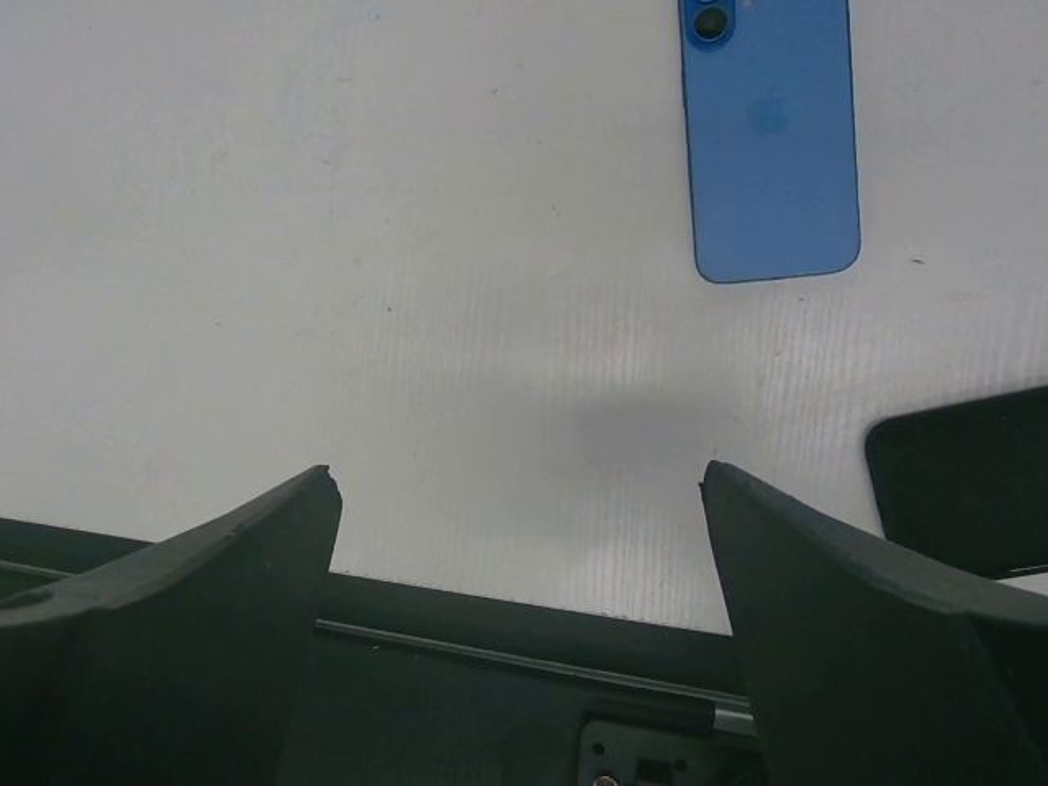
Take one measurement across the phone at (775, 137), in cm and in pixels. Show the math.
Real size: about 7.0 cm
Endpoints: (688, 142), (853, 134)
Apparent size = sqrt((853 - 688)^2 + (142 - 134)^2) = 165 px
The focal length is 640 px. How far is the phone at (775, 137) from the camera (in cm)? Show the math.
Distance = focal length * real size / apparent size = 640 * 7.0 / 165 = 27.2 cm
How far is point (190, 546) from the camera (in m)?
0.096
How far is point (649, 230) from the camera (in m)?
0.303
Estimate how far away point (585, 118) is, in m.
0.307
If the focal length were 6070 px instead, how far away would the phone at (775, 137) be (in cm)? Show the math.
Distance = focal length * real size / apparent size = 6070 * 7.0 / 165 = 257.5 cm
